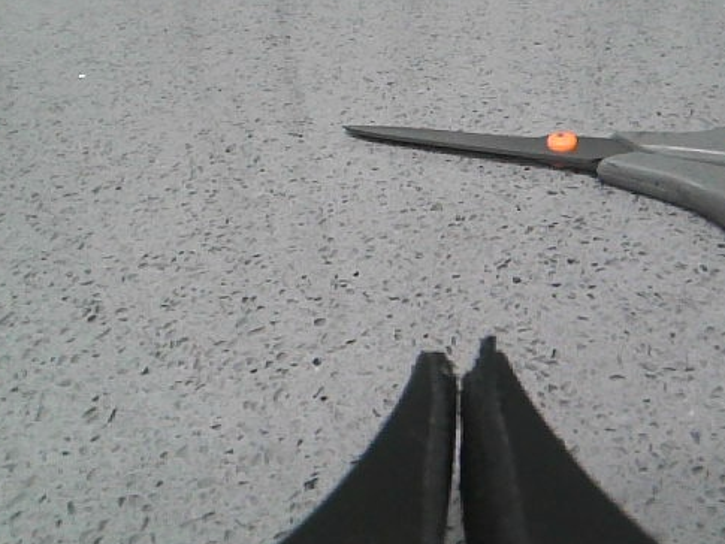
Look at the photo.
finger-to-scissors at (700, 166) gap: 5.6 inches
